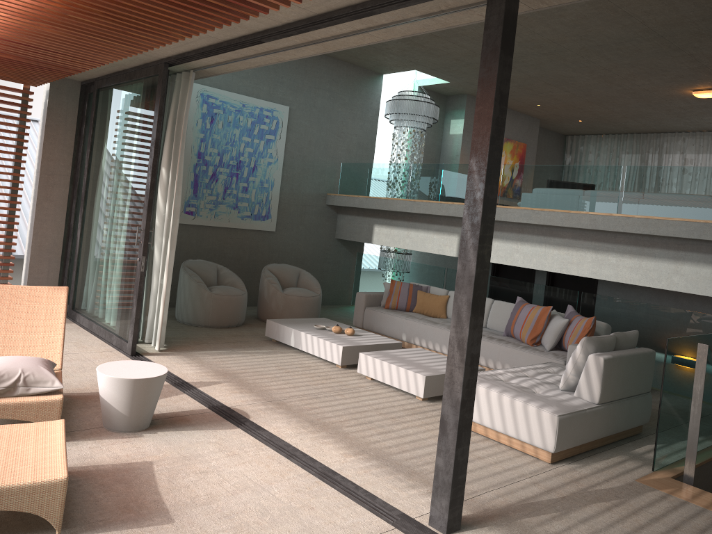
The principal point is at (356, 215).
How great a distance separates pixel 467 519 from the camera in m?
3.41

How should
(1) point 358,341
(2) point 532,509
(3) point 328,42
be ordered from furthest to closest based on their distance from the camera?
(1) point 358,341
(3) point 328,42
(2) point 532,509

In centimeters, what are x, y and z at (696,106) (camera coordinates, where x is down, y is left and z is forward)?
(-198, -616, 1111)

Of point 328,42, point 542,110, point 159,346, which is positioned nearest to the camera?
point 328,42

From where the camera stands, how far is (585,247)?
7406mm

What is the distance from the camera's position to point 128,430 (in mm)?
4149

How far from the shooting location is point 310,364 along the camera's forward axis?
650 centimetres

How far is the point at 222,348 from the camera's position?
22.2ft

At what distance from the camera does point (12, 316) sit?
14.9ft

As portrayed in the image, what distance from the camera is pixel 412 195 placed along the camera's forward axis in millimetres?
9486

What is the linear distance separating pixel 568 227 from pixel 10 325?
6043mm

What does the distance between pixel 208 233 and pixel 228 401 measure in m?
4.61

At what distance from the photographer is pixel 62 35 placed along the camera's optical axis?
15.7 feet

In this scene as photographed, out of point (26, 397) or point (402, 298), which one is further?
point (402, 298)

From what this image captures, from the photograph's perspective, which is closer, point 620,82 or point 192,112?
point 192,112

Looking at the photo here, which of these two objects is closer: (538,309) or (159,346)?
(159,346)

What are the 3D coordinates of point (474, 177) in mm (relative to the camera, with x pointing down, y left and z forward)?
(-201, -632, 3274)

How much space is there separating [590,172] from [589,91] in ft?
13.7

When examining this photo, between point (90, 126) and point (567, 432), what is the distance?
6.28 m

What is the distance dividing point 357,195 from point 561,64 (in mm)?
3785

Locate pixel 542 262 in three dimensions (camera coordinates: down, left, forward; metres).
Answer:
(0.60, -2.37, 7.81)

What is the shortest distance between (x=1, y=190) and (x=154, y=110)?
7.39 metres

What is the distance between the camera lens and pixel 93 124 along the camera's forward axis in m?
7.48
